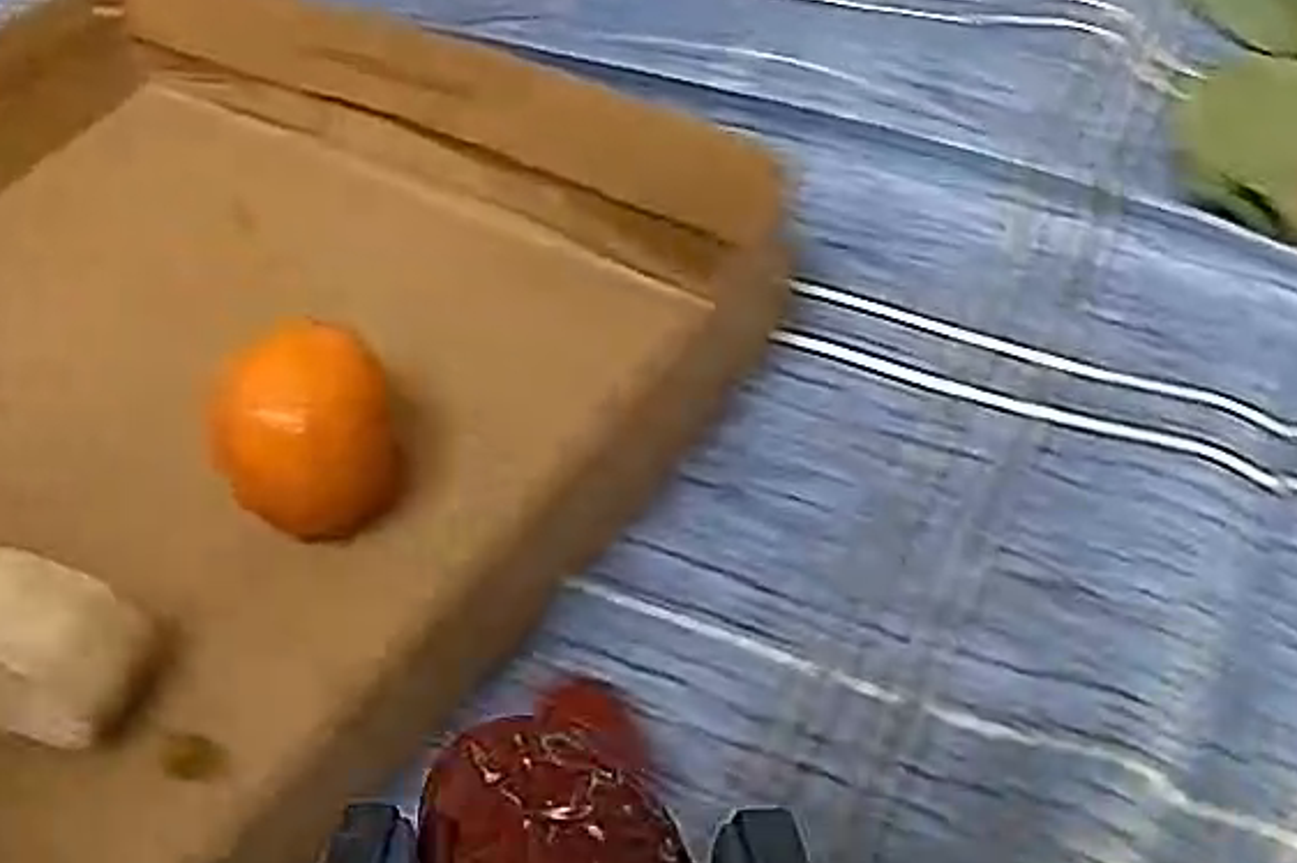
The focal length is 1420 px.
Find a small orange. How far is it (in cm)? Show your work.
Position in the image: (301, 428)
Opposite edges: (252, 342), (370, 527)
Span in the image = √((370 − 252)² + (527 − 342)²) = 219 px
Physical span ≈ 3.7 cm
Distance from the camera = focal length × physical span / span in the image = 1420 × 3.7 / 219 = 24.0 cm
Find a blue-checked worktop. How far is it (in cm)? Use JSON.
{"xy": [1150, 548], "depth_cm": 23.4}
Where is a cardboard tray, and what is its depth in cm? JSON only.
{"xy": [19, 363], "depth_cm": 29.2}
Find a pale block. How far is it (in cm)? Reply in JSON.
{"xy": [42, 651], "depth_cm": 20.8}
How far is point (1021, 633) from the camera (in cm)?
22.6
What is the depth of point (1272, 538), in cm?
23.2
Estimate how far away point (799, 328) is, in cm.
28.0
